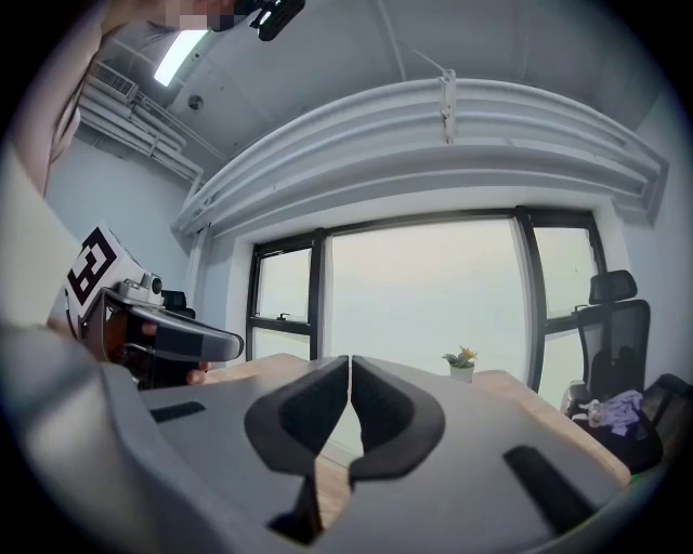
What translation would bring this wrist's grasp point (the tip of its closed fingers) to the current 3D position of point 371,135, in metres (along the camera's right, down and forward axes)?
(0.138, -0.838, 0.642)

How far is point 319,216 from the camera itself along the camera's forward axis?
4.164ft

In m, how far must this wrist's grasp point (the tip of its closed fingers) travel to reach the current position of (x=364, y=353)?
1.243

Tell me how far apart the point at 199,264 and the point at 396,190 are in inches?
96.42

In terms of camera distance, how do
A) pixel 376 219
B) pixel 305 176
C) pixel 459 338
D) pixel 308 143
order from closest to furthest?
pixel 308 143 < pixel 459 338 < pixel 305 176 < pixel 376 219

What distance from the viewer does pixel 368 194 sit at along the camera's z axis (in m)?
1.054

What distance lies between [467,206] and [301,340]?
1.750 metres

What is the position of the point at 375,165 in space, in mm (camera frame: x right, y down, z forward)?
(191, -792, 1034)

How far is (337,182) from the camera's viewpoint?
1175 millimetres

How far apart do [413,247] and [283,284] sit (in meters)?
1.288

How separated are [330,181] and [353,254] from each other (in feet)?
2.095

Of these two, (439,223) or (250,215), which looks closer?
(439,223)

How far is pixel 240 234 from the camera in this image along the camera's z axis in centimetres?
158.3

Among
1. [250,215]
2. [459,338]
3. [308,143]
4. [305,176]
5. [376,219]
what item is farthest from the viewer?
[250,215]

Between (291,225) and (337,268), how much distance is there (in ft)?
1.885

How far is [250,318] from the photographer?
5.412 feet

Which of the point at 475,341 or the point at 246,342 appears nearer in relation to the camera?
the point at 475,341

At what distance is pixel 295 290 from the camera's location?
61.24 inches

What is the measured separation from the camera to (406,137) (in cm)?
73.4

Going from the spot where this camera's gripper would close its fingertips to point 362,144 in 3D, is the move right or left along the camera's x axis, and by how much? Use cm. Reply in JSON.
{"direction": "right", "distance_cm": 8.7}

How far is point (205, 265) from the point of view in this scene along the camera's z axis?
5.912ft

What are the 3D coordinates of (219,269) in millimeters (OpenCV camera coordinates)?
(-1530, -66, 1645)

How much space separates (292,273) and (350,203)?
35.37 inches

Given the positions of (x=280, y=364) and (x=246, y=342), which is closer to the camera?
(x=280, y=364)

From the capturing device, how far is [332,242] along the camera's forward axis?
150.3 cm

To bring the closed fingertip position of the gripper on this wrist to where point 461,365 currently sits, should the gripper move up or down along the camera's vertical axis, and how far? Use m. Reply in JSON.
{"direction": "down", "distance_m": 0.310}

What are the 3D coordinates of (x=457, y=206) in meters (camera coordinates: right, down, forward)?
(0.795, -0.508, 1.014)
